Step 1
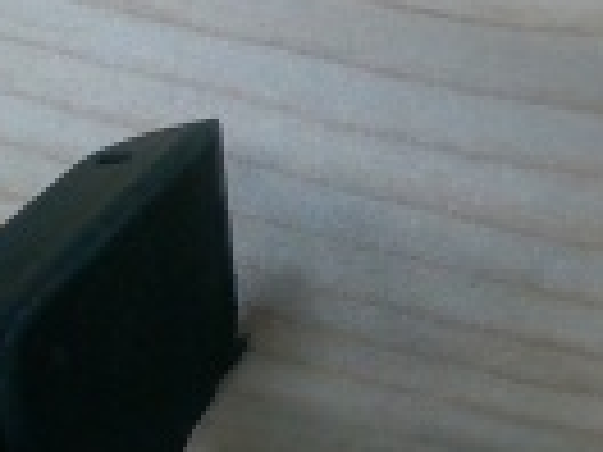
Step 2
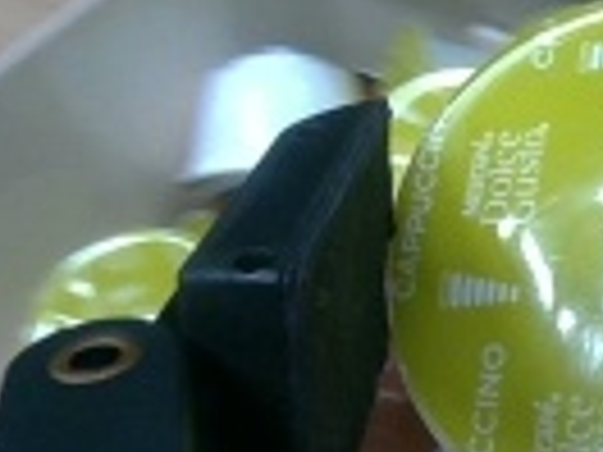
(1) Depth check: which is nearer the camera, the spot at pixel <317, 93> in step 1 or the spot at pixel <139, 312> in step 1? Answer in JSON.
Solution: {"answer": "spot at pixel <139, 312> in step 1"}
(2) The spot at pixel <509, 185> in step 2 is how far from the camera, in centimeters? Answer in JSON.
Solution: {"answer_cm": 8.8}
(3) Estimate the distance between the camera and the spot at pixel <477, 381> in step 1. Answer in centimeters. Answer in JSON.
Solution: {"answer_cm": 9.9}
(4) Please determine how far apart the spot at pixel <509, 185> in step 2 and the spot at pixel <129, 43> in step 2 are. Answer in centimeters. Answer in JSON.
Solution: {"answer_cm": 17.7}
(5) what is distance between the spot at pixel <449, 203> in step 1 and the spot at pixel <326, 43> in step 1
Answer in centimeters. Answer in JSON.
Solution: {"answer_cm": 2.6}
